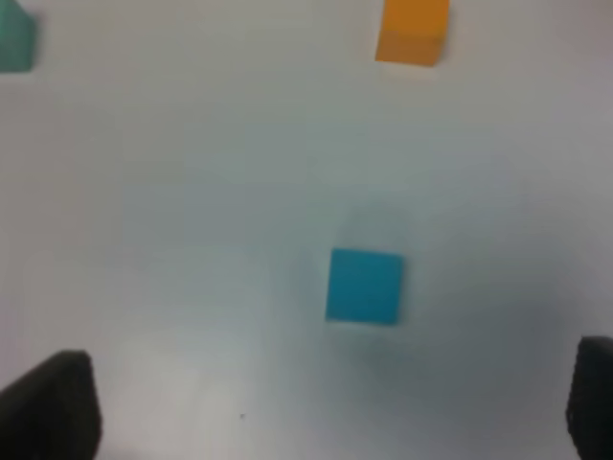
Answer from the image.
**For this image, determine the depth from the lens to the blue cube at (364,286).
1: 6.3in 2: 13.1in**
2: 13.1in

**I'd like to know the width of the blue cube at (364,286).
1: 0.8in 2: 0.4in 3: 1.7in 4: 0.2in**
3: 1.7in

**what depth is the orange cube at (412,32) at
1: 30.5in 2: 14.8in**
2: 14.8in

